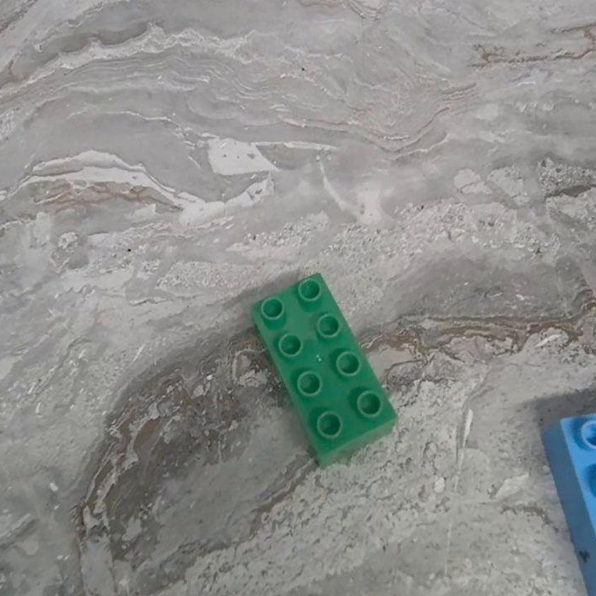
**will need to grip the green brick at (x=336, y=394), how wide is it**
Somewhere near 31 mm.

**How long is the green brick at (x=336, y=394), as best you can tell?**
I'd put the green brick at (x=336, y=394) at 65 mm.

